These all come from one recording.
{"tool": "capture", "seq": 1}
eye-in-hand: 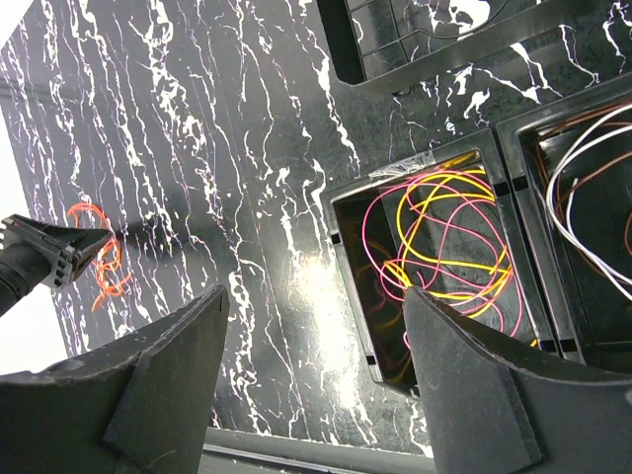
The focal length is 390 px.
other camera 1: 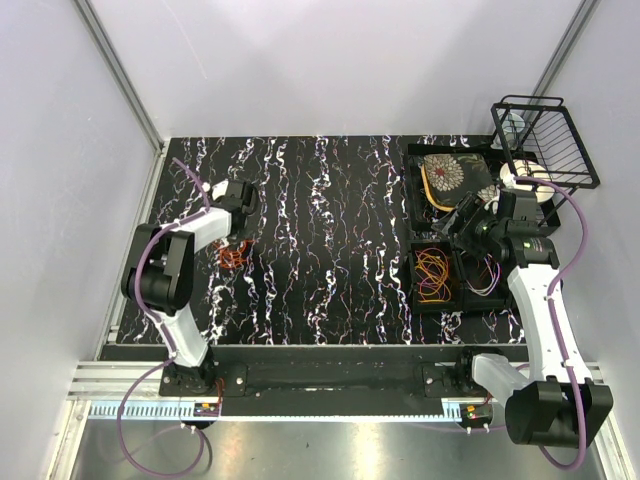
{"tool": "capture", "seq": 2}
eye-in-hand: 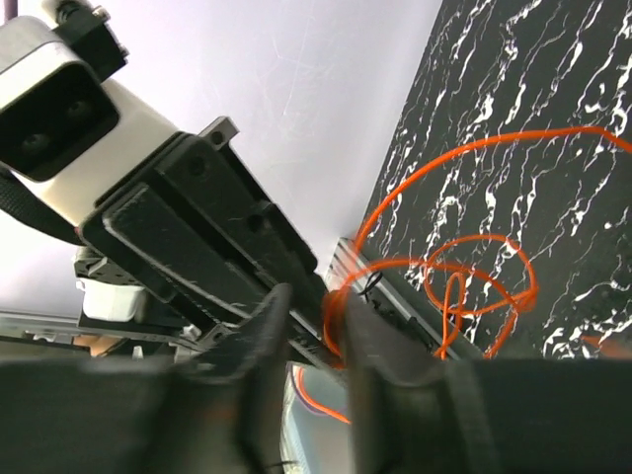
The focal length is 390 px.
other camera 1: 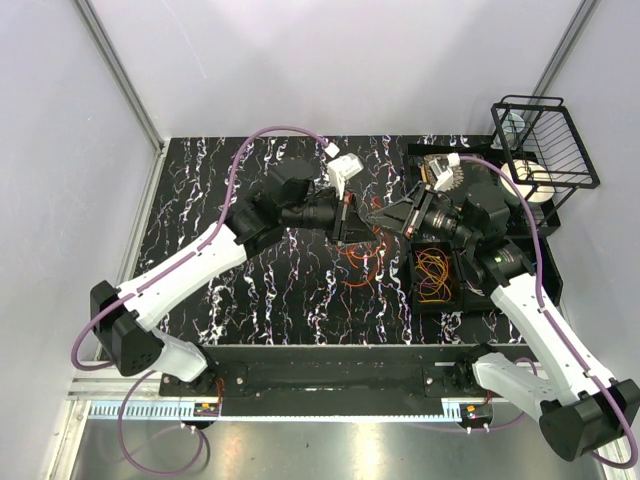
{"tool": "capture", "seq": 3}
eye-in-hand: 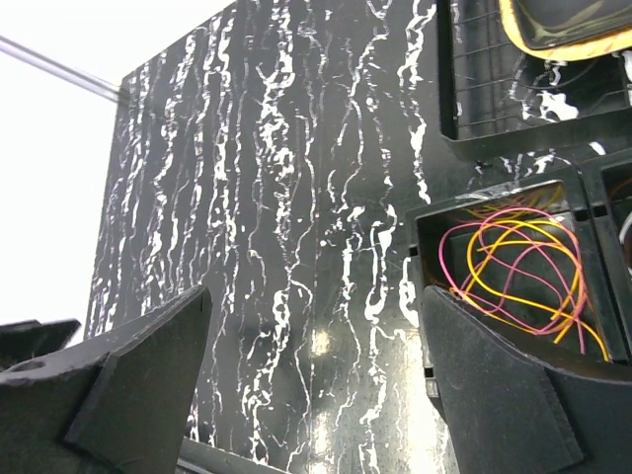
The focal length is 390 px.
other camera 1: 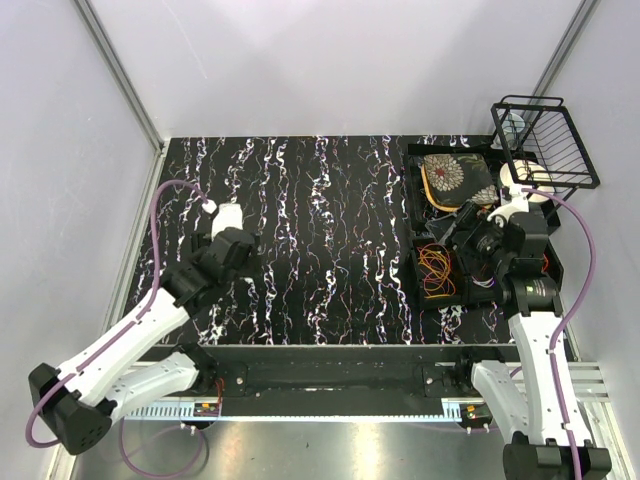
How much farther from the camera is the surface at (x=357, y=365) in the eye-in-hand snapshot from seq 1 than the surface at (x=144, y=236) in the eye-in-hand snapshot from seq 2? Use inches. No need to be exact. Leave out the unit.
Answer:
9
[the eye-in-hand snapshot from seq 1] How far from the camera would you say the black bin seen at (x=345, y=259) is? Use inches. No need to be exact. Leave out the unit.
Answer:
11
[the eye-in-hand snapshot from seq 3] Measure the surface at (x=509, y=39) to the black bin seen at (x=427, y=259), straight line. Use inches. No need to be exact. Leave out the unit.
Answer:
9
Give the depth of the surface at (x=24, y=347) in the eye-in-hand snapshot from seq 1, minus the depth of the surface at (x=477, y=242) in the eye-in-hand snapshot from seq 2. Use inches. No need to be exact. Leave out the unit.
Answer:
9
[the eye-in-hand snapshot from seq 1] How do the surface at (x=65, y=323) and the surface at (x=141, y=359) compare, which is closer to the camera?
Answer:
surface at (x=141, y=359)
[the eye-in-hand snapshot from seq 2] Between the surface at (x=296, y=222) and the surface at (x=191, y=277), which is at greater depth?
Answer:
surface at (x=296, y=222)
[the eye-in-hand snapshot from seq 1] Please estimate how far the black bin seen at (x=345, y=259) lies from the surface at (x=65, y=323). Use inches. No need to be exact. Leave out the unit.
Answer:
28
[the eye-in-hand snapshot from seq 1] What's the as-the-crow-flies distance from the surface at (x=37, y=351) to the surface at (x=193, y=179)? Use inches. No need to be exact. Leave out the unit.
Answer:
24
